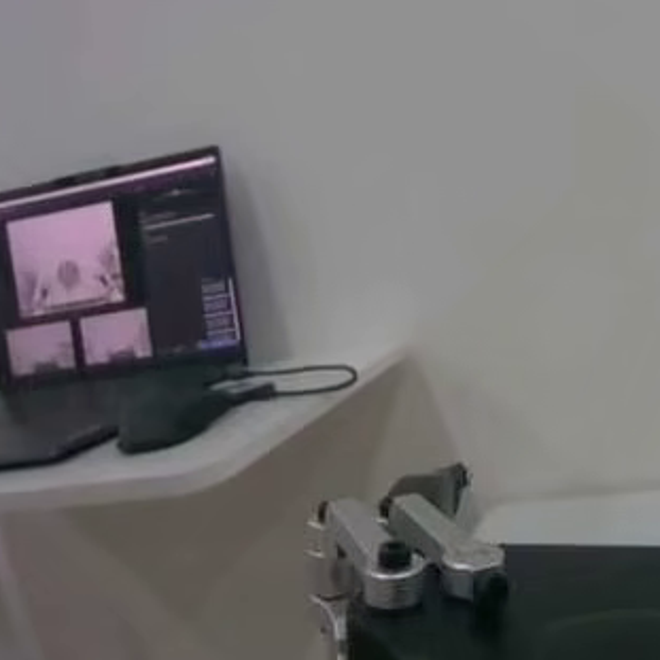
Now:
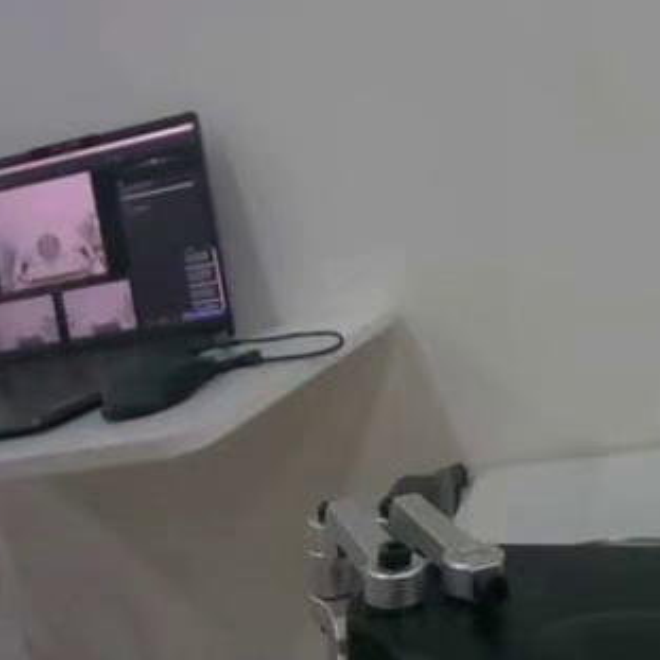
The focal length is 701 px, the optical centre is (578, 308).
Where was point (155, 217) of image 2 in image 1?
[174, 247]
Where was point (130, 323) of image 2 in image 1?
[145, 351]
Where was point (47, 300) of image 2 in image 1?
[65, 326]
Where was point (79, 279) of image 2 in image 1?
[97, 306]
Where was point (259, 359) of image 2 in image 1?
[273, 393]
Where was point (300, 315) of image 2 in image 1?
[312, 343]
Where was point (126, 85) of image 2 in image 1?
[150, 118]
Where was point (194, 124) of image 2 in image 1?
[215, 157]
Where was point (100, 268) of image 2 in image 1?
[118, 296]
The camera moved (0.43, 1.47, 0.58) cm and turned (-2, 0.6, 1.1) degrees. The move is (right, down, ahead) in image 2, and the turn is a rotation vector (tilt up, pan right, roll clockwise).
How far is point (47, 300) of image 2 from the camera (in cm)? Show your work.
Match in image 1: (65, 326)
Lens distortion: too large to triangulate
Depth ≈ 82.6 cm
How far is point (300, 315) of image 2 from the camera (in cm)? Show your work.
Match in image 1: (312, 343)
Lens distortion: small
Corrected for the turn = (312, 343) rotated by (2, -0.6, -1.1) degrees = (304, 324)
Shift in y = 324 − 315 = 9 px, too small to triangulate
Depth ≈ 82.8 cm
